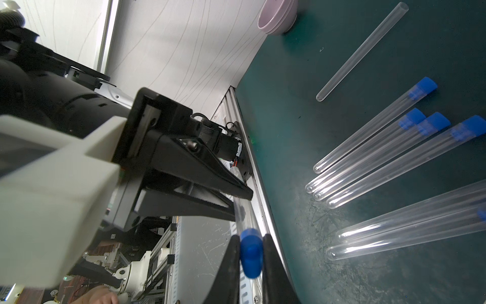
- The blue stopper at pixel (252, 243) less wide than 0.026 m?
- Yes.
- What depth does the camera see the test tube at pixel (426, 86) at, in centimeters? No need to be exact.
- Maybe 18 cm.
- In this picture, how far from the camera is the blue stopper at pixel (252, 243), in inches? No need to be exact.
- Roughly 3 in.
